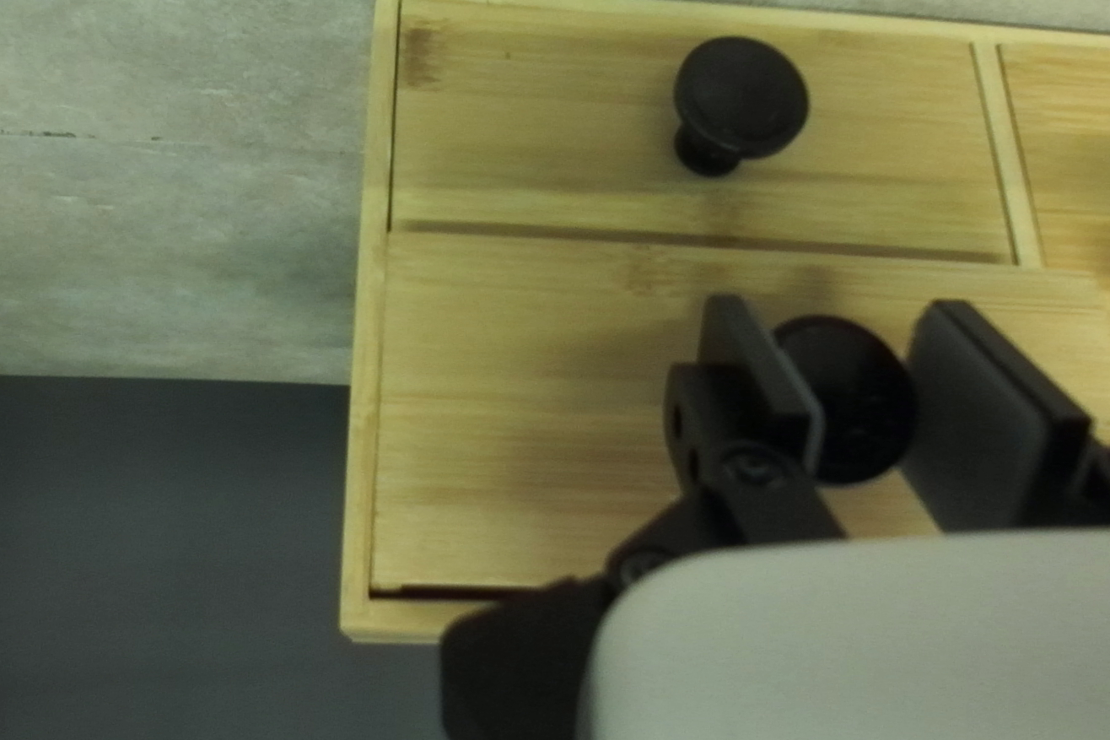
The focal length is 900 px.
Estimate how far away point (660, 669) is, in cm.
7.2
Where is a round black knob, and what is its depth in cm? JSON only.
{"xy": [742, 88], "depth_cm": 20.4}
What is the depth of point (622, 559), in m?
0.106
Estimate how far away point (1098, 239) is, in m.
0.230
